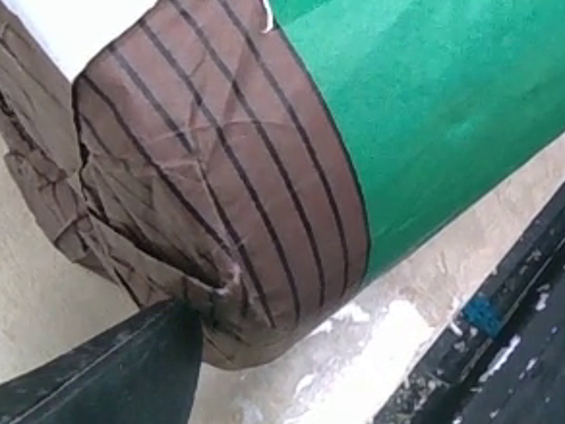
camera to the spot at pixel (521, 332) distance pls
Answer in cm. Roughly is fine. about 24 cm
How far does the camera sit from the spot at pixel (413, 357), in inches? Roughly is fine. about 9 in
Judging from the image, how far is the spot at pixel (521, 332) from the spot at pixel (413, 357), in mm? about 36 mm
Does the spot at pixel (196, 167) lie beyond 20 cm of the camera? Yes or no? no
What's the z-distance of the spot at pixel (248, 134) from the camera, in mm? about 110 mm
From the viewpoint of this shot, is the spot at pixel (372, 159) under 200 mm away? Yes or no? yes
